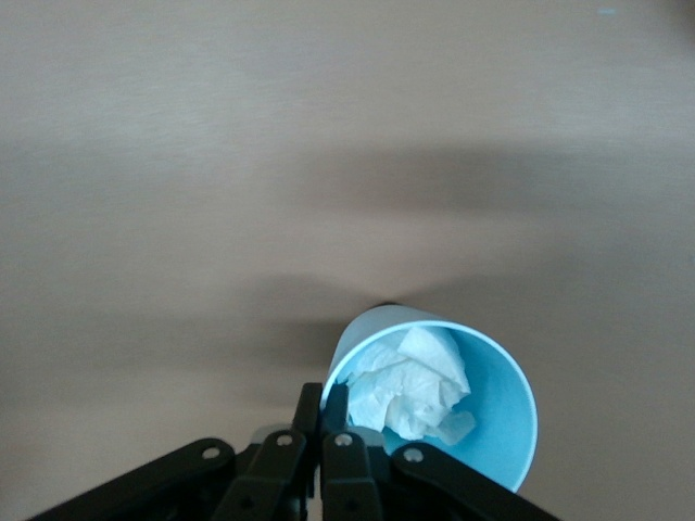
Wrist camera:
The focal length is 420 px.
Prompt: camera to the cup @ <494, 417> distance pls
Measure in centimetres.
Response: 18 centimetres.

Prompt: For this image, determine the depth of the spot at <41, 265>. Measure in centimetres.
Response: 21 centimetres.

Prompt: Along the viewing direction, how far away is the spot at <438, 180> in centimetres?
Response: 20 centimetres.

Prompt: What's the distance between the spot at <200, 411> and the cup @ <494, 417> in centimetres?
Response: 16 centimetres.

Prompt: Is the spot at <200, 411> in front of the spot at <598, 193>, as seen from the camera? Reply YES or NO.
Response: NO.

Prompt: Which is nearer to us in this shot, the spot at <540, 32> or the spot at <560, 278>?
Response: The spot at <540, 32>.

